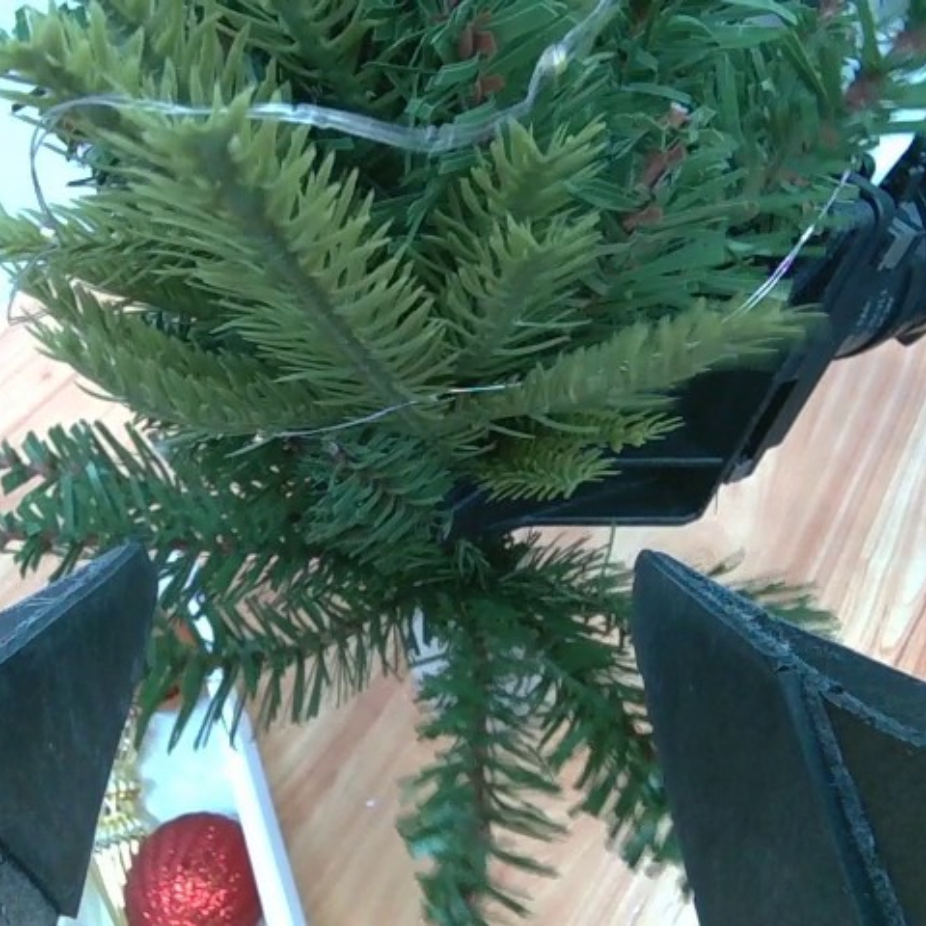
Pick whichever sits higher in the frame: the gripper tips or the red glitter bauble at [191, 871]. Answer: the gripper tips
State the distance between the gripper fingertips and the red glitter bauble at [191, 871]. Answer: about 238 mm
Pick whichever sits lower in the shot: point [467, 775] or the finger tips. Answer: point [467, 775]
